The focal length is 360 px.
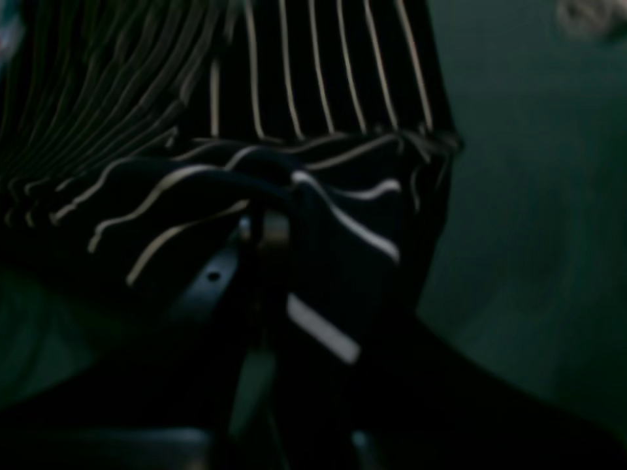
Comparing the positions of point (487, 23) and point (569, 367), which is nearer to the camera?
point (569, 367)

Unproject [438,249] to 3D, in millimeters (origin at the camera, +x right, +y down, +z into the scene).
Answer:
(87, 10, 258)

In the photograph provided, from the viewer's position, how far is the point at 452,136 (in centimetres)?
27.7

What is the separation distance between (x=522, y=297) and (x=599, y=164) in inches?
4.15

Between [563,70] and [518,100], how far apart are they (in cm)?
3.9

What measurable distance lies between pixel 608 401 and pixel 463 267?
104 mm

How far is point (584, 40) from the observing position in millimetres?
281

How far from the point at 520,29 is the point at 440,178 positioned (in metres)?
0.15

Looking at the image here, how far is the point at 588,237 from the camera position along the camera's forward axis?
237mm

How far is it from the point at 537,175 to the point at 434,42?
14.3 centimetres

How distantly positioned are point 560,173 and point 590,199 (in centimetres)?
2.5

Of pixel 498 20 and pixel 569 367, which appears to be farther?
pixel 498 20

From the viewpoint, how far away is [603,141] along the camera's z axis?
25.4 cm

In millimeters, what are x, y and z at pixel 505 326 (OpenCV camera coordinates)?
(120, 57, 233)

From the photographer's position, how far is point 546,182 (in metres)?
0.26

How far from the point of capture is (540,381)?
21.9 centimetres

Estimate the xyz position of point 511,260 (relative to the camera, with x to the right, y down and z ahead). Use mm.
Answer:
(129, 16, 244)

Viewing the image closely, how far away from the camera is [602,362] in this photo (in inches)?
8.47

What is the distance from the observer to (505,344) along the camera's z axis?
0.23 metres

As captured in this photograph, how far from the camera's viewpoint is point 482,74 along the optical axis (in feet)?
0.96

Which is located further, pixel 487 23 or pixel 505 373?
pixel 487 23
